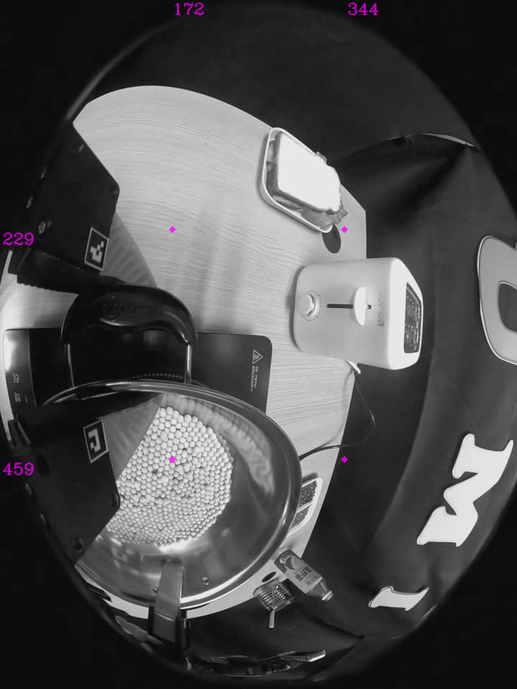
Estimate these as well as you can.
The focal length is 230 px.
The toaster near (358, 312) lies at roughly 21 cm from the camera.
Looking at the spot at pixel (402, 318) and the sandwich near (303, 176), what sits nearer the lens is the spot at pixel (402, 318).
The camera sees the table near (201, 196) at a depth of 20 cm.
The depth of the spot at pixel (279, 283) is 29 cm.
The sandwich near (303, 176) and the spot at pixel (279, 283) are 15 cm apart.
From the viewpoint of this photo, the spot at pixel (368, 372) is 47 cm away.
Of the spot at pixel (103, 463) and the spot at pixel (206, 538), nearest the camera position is the spot at pixel (103, 463).
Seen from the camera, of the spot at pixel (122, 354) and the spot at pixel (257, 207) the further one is the spot at pixel (257, 207).
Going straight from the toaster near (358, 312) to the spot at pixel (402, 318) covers 6 cm.
